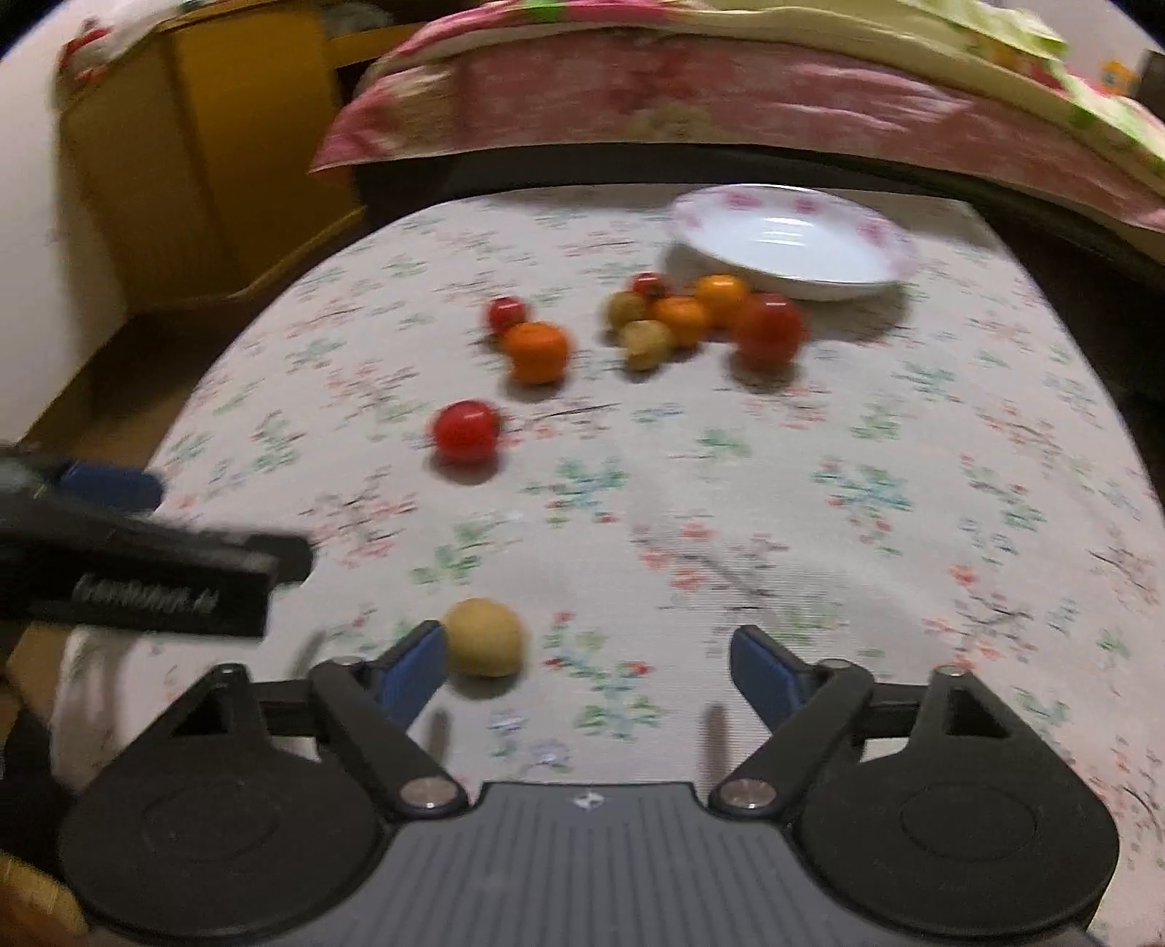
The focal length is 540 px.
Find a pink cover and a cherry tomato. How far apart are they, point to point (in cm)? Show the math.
Pink cover: at (604, 84), depth ≈ 38.9 cm
Cherry tomato: at (467, 429), depth ≈ 23.3 cm
Offset across the image ≈ 36.2 cm
Depth offset = 38.9 - 23.3 = 15.6 cm
Straight-line distance = √(offset across the image² + depth offset²) = √(36.2² + 15.6²) = 39.4 cm
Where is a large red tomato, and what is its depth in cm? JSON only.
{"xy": [770, 330], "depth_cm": 25.5}
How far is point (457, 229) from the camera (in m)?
0.43
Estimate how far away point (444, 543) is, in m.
0.22
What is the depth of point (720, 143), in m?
0.40
